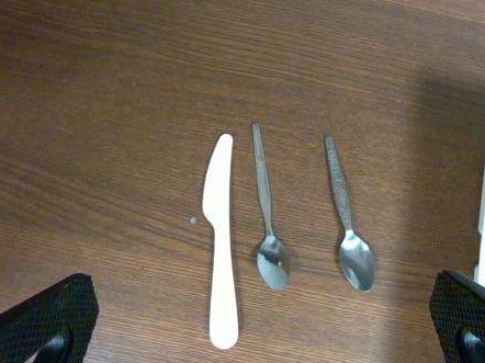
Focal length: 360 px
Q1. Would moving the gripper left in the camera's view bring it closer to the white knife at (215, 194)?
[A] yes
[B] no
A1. A

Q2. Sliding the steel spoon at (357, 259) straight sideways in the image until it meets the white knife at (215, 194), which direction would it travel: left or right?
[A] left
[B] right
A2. A

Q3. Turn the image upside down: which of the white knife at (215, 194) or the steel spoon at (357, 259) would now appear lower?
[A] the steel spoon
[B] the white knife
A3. B

